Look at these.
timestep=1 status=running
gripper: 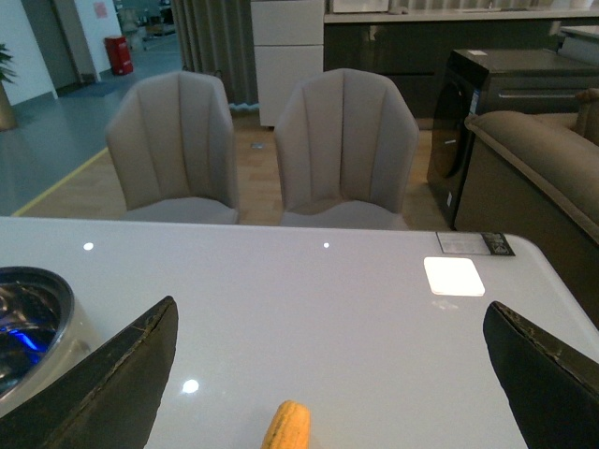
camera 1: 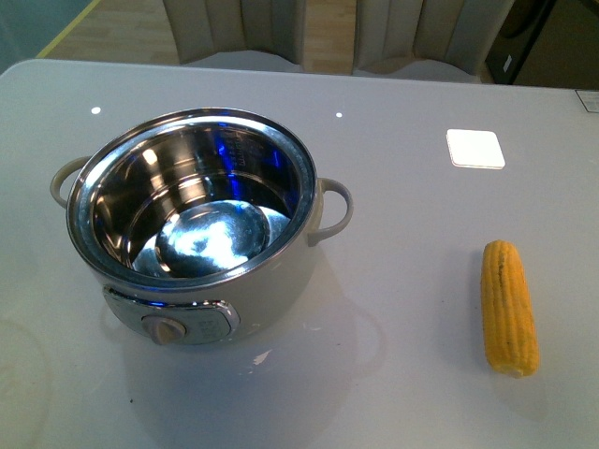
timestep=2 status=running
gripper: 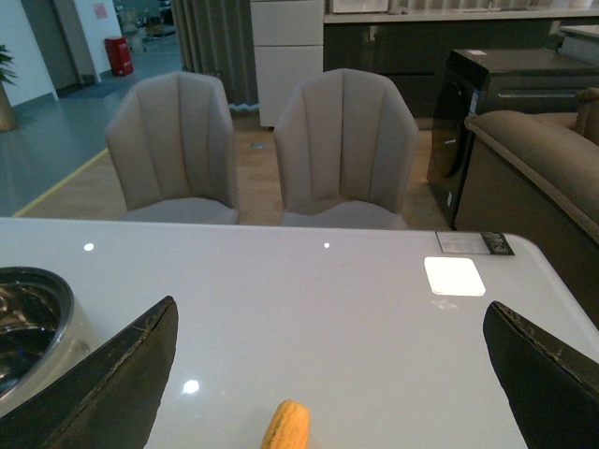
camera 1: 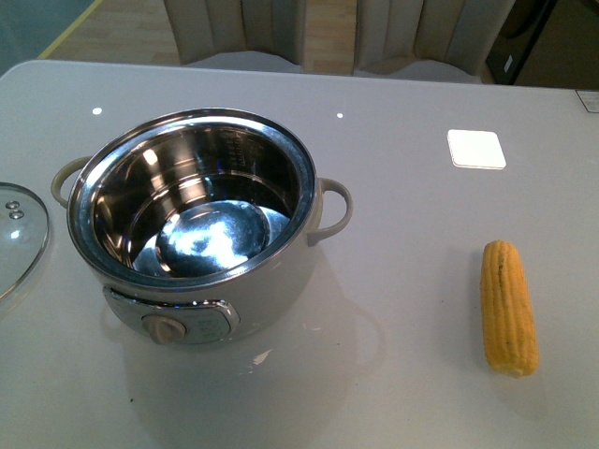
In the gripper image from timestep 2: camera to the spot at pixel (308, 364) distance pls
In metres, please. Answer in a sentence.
The depth of the spot at pixel (308, 364) is 0.505 meters.
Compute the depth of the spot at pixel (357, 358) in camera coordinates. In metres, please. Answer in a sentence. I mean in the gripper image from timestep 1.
The distance between the lens and the spot at pixel (357, 358) is 0.513 meters.
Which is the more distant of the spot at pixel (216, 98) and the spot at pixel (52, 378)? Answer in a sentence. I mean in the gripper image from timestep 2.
Given the spot at pixel (216, 98) and the spot at pixel (52, 378), the farther one from the lens is the spot at pixel (216, 98).
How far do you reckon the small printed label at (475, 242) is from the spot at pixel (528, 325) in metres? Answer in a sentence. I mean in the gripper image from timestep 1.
The distance from the small printed label at (475, 242) to the spot at pixel (528, 325) is 0.718 meters.
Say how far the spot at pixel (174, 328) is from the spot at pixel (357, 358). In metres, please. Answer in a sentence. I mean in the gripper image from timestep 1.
The spot at pixel (357, 358) lies at a distance from the spot at pixel (174, 328) of about 0.457 meters.
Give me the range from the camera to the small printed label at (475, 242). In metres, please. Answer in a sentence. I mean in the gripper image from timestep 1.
The distance between the camera and the small printed label at (475, 242) comes out to 0.741 meters.
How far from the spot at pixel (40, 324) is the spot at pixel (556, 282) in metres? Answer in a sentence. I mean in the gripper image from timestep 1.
In the real scene, the spot at pixel (556, 282) and the spot at pixel (40, 324) are separated by 0.790 meters, point to point.
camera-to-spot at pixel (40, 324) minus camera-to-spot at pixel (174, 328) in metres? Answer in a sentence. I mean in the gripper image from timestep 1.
The front-to-back separation from the spot at pixel (174, 328) back to the spot at pixel (40, 324) is 0.351 meters.
